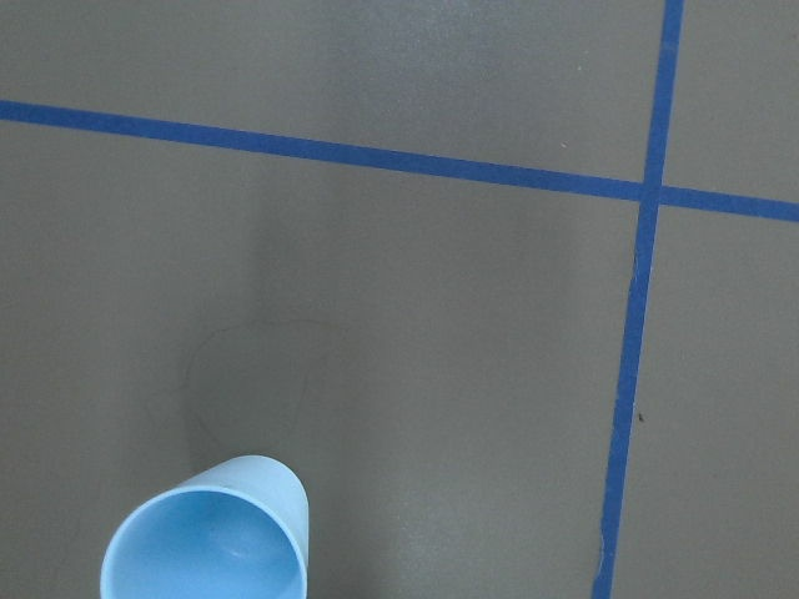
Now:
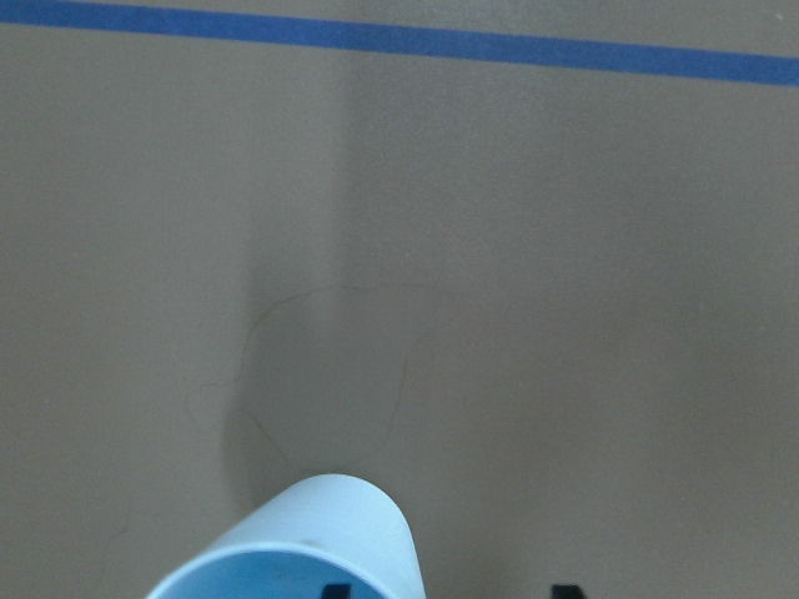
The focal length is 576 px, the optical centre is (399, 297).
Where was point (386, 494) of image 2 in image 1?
[289, 469]
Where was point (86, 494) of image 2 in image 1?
[66, 471]
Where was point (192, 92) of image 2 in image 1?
[156, 179]
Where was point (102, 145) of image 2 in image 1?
[87, 214]
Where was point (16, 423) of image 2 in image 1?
[13, 418]
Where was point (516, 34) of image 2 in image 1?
[387, 149]
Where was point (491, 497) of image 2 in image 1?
[364, 471]
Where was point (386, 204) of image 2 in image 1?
[294, 263]
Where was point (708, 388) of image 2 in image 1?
[513, 395]
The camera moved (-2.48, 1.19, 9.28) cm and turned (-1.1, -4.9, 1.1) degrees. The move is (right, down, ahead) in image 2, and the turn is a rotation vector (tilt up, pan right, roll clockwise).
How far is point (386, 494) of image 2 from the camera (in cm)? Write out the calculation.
Match in image 1: (289, 469)
Lens distortion: small
Without the rotation = (289, 469) rotated by (1.1, 4.9, -1.1) degrees = (343, 457)
Parallax in x = 343 - 386 = -43 px
Pixels from centre = 343 - 399 = -56 px
Depth = (focal length * move right - pixels from centre * move ahead) / parallax = (576 * (-2.48) - (-56) * 9.28) / (-43) = (-1428.48 - (-519.68)) / (-43) = -908.8 / (-43) = 21.1 cm
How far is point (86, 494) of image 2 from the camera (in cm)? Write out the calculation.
Match in image 1: (66, 471)
Lens distortion: small
Without the rotation = (66, 471) rotated by (1.1, 4.9, -1.1) degrees = (133, 457)
Parallax in x = 133 - 86 = 47 px
Pixels from centre = 133 - 399 = -266 px
Depth = (focal length * move right - pixels from centre * move ahead) / parallax = (576 * (-2.48) - (-266) * 9.28) / 47 = (-1428.48 - (-2468.48)) / 47 = 1040 / 47 = 22.1 cm
